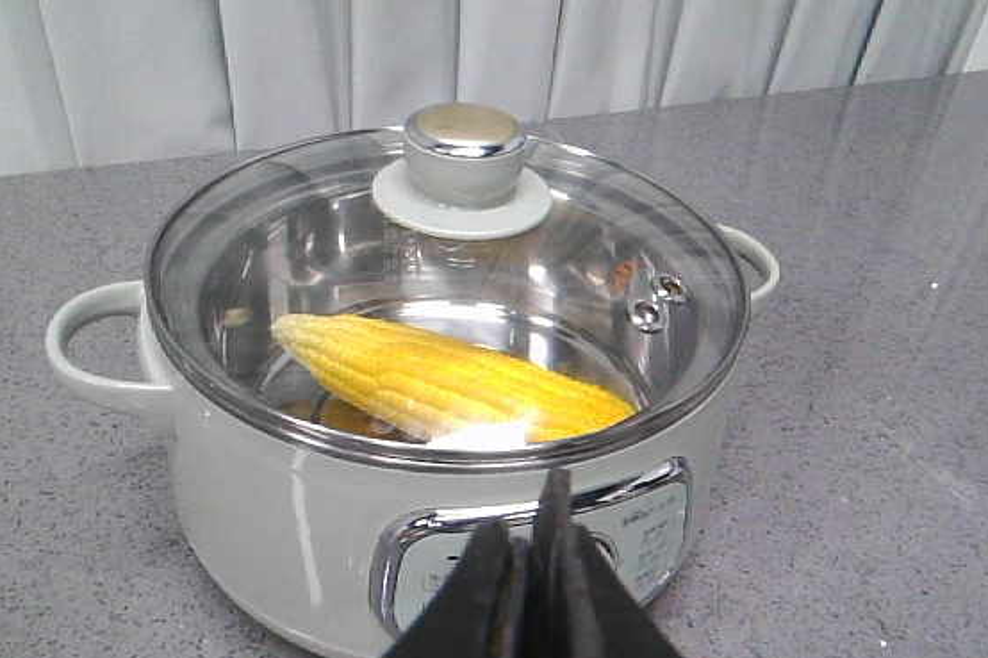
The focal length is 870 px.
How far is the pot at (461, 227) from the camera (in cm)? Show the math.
Actual size ≈ 23.7 cm
Edges: (151, 251), (697, 523)
Apparent size = sqrt((697 - 151)^2 + (523 - 251)^2) = 610 px
Depth = focal length * actual size / apparent size = 870 * 23.7 / 610 = 33.8 cm
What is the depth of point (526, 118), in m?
0.821
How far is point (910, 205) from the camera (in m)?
0.751
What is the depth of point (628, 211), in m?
0.417
